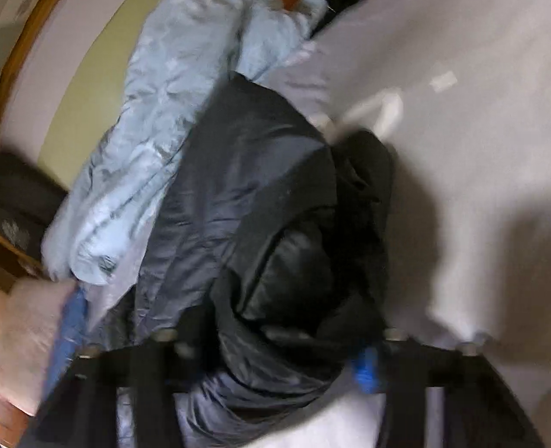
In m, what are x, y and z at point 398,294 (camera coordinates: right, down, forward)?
(0.055, 0.032, 0.108)

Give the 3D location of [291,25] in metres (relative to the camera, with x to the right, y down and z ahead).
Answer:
(0.029, -0.391, 0.420)

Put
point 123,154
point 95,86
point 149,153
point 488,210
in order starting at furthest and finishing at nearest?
point 95,86
point 123,154
point 149,153
point 488,210

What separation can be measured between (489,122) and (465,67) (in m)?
0.058

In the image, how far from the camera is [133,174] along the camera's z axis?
57.4cm

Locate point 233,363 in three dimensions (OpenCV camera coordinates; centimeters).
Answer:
(-1.5, 4.8, 8.2)

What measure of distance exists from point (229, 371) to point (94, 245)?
756 mm

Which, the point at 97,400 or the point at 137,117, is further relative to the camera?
the point at 137,117

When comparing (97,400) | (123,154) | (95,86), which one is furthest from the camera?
(95,86)

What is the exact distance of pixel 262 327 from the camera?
0.084 m

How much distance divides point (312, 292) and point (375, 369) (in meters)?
0.034

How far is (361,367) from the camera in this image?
0.080 metres

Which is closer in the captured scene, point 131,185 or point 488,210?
point 488,210

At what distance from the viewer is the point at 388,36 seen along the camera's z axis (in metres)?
0.222

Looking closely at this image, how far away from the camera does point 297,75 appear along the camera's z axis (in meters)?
0.363

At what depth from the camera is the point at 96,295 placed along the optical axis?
817mm

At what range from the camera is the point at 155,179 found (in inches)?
23.41

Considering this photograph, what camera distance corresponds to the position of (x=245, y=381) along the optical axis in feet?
0.264

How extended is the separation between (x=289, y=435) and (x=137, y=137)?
71.2cm

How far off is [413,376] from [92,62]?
113.1cm

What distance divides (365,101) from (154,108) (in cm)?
56.2

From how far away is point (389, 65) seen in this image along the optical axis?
0.631 ft

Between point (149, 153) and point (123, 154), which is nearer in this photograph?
point (149, 153)
